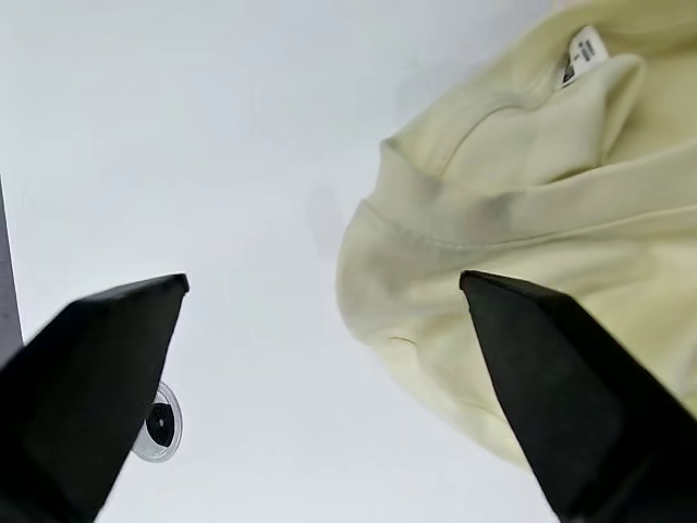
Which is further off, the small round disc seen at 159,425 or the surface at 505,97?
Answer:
The small round disc seen at 159,425.
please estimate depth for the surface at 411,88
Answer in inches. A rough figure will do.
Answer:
7 in.
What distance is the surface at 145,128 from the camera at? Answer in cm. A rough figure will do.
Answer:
26 cm.
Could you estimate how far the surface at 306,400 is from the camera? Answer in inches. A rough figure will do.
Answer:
8 in.
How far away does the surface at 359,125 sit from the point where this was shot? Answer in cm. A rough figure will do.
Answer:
20 cm.
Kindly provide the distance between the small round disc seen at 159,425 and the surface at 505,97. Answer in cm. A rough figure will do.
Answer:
30 cm.
